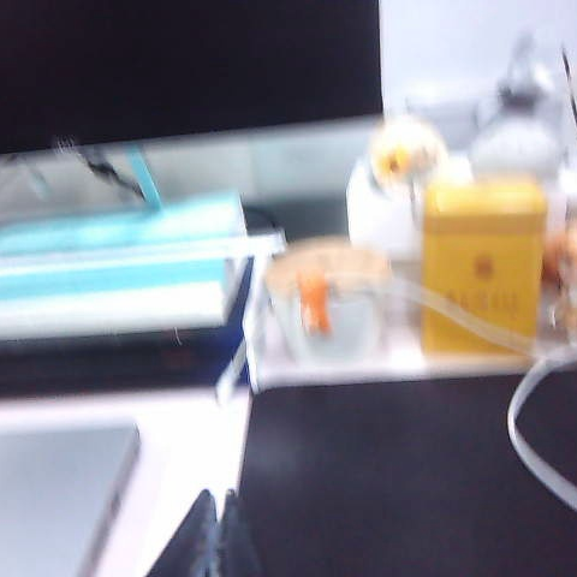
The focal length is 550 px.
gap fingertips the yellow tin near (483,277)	36 cm
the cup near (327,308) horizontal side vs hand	Right
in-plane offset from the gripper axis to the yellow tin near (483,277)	16 cm to the right, 13 cm down
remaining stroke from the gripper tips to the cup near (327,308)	28 cm
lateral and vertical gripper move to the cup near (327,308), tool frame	4 cm to the right, 14 cm down
